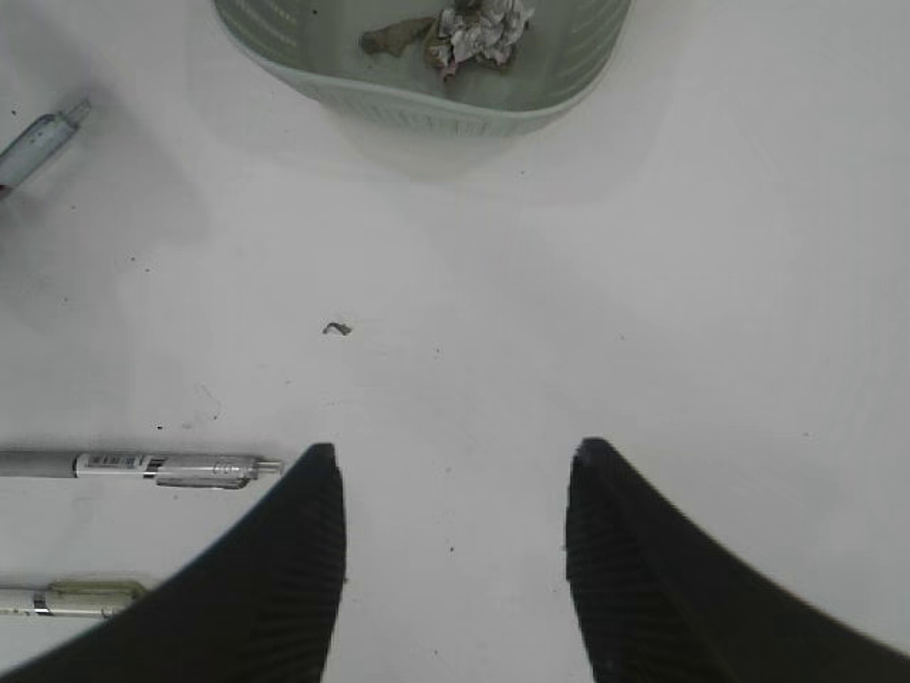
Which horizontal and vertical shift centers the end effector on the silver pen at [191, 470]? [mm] 120 millimeters to the left, 131 millimeters down
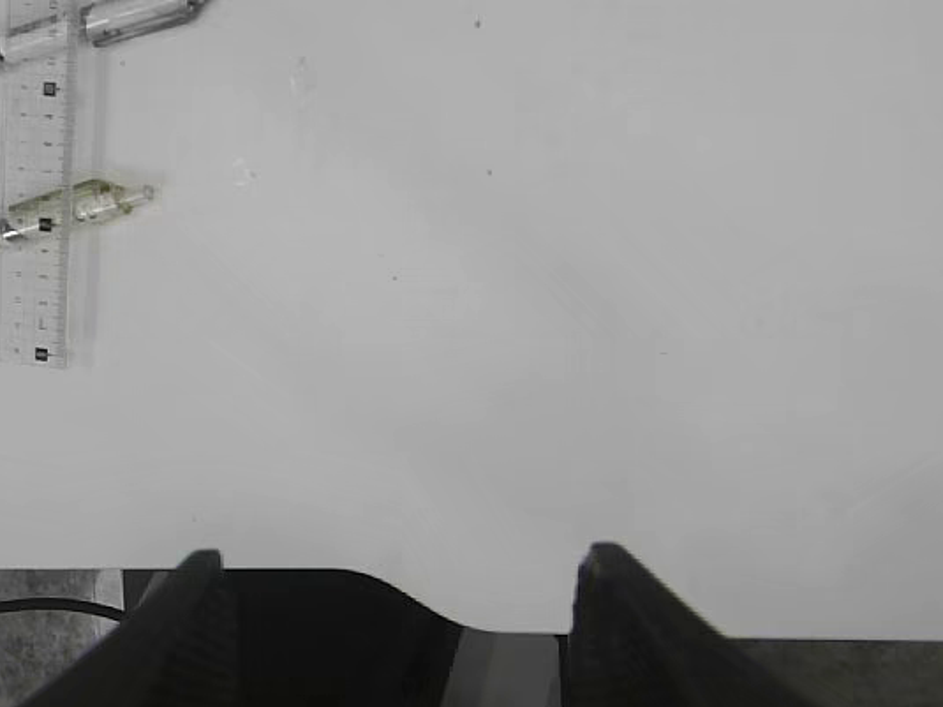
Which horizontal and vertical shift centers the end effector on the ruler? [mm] 130 millimeters to the left, 29 millimeters up
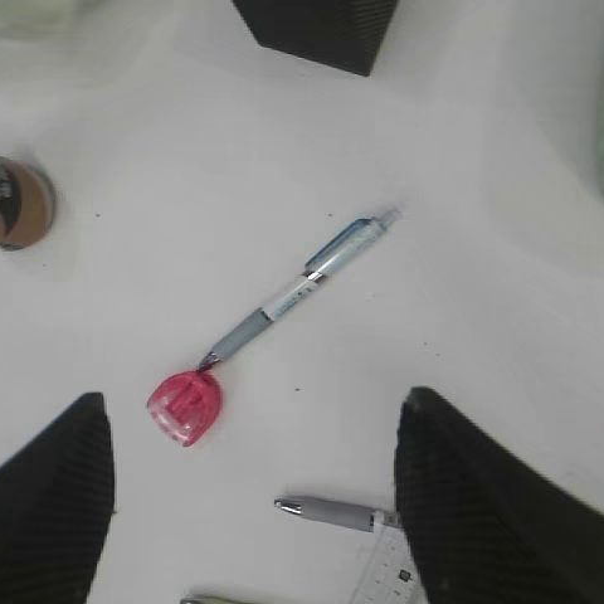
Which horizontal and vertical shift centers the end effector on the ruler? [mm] 75 millimeters to the right, 210 millimeters down
